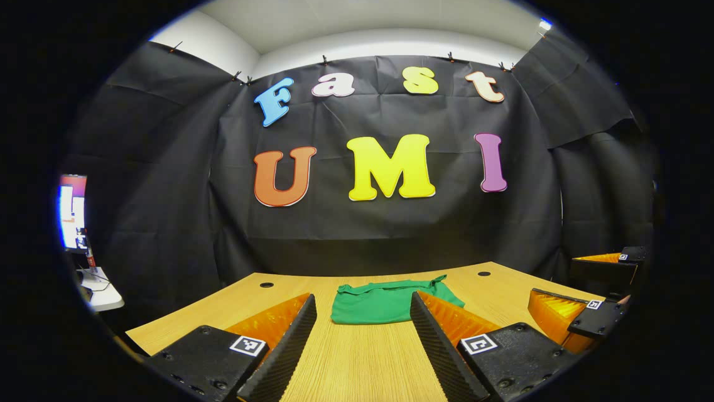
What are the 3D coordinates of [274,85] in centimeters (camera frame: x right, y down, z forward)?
(-50.3, -79.4, 94.3)

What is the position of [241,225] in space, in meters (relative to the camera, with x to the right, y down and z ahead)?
(-0.515, 0.112, 0.780)

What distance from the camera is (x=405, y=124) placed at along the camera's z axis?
81.1 centimetres

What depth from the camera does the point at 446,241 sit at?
0.720 m

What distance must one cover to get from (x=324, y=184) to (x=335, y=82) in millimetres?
654

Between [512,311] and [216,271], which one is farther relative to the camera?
[216,271]

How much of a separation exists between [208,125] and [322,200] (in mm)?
820

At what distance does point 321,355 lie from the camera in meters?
0.260

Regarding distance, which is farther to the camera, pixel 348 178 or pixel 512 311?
pixel 348 178

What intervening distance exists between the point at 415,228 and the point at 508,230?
443 millimetres

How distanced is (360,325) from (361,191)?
541mm

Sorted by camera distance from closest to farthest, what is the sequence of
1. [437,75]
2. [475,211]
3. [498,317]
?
[498,317] → [475,211] → [437,75]

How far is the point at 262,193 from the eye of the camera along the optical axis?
81.0cm

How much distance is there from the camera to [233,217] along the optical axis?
783mm

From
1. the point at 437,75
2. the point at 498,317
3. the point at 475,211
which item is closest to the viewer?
the point at 498,317

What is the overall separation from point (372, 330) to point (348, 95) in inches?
41.61

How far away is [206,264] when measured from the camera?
69.2 cm

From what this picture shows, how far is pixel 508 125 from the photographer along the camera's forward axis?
0.726m

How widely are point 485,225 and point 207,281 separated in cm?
128.2

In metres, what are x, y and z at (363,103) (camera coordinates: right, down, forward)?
(0.024, -0.526, 0.854)

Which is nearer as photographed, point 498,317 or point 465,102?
point 498,317

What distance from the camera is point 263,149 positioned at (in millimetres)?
862

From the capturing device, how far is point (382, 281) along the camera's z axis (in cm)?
66.9
